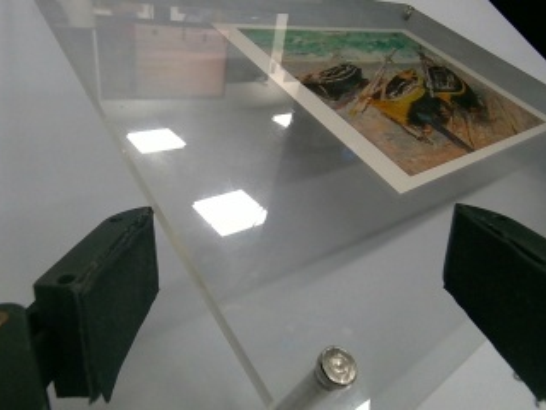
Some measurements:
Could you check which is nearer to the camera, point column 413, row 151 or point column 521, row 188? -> point column 413, row 151
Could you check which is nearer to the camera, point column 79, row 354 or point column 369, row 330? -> point column 79, row 354
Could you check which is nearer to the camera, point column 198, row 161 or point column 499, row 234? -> point column 499, row 234
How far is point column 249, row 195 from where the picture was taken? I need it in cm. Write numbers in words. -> seventeen centimetres
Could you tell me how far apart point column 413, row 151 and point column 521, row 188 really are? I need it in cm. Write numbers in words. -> nineteen centimetres
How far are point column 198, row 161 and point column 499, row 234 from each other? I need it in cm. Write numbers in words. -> twelve centimetres
